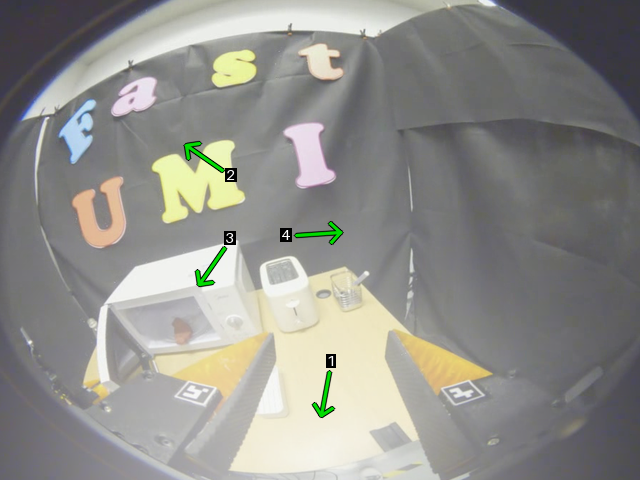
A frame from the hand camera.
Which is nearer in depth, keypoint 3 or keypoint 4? That would be keypoint 3.
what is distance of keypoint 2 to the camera The camera is 75.7 cm from keypoint 2.
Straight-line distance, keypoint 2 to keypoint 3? It comes to 69.2 cm.
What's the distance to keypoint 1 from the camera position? 32.9 cm.
